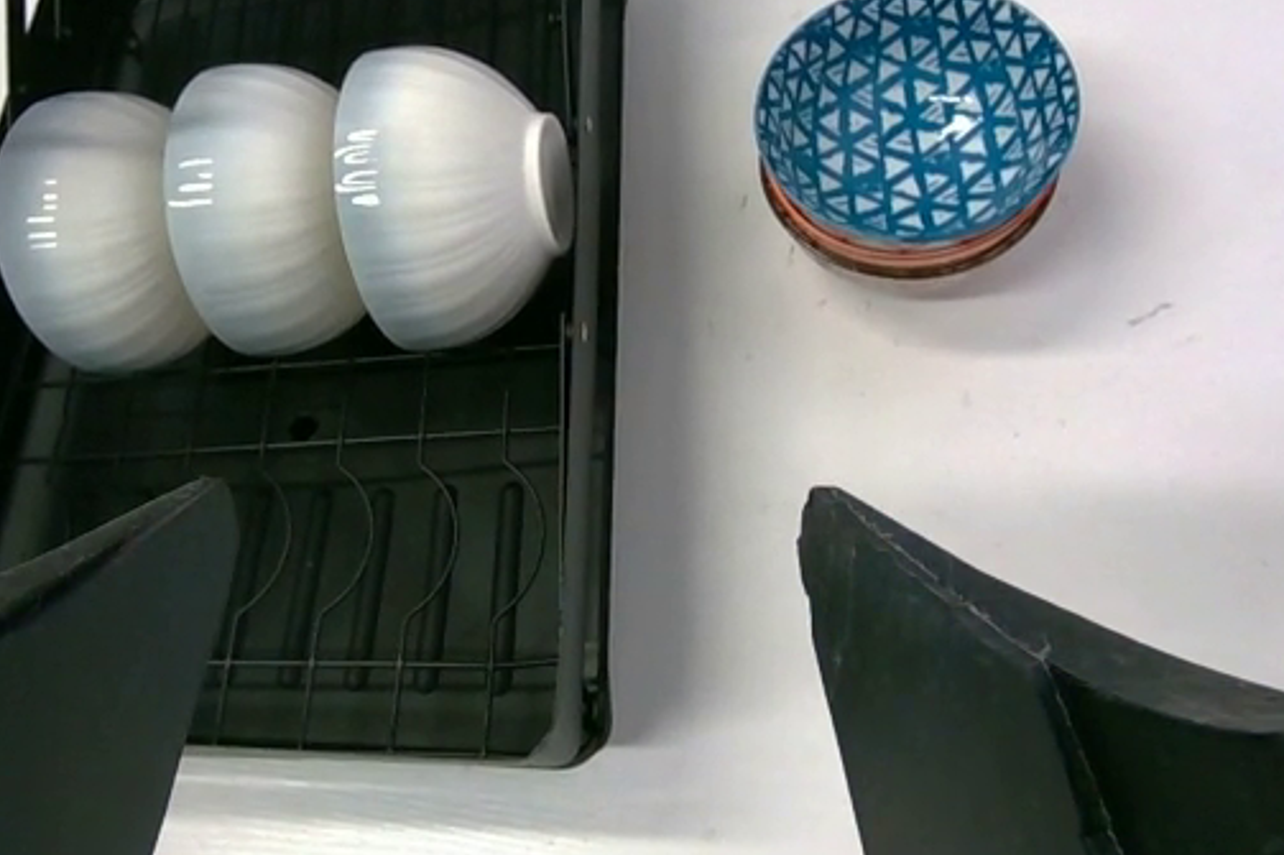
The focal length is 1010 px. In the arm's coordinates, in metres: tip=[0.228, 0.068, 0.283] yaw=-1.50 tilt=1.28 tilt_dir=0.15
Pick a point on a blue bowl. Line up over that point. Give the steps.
Blue bowl: at (920, 108)
Spot straight below the gripper: (709, 696)
Gap right in the picture ≈ 0.108 m
Gap up in the picture ≈ 0.237 m
Picture right, in the arm's axes = (cos(yaw), sin(yaw)) = (cos(-1.50), sin(-1.50)) = (0.071, -0.997)
Picture up, in the arm's axes = (-sin(yaw), cos(yaw)) = (0.997, 0.071)
Move = gap right · picture right + gap up · picture up = 0.108 · (0.071, -0.997) + 0.237 · (0.997, 0.071) = (0.244, -0.091) m
Goal = tip + move = (0.228, 0.068) + (0.244, -0.091) = (0.472, -0.023) m
Length of the move = √(0.244² + (-0.091)²) = 0.260 m
Lined up before the move (within 0.02 m)? 0.260 ≥ 0.02, so no
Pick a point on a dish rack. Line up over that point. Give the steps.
Dish rack: at (414, 611)
Spot straight below the gripper: (709, 696)
Gap right in the picture ≈ -0.114 m
Gap up in the picture ≈ 0.033 m
Picture right, in the arm's axes = (cos(yaw), sin(yaw)) = (cos(-1.50), sin(-1.50)) = (0.071, -0.997)
Picture up, in the arm's axes = (-sin(yaw), cos(yaw)) = (0.997, 0.071)
Move = gap right · picture right + gap up · picture up = -0.114 · (0.071, -0.997) + 0.033 · (0.997, 0.071) = (0.025, 0.116) m
Goal = tip + move = (0.228, 0.068) + (0.025, 0.116) = (0.253, 0.184) m
Length of the move = √(0.025² + 0.116²) = 0.119 m
Lined up before the move (within 0.02 m)? 0.119 ≥ 0.02, so no
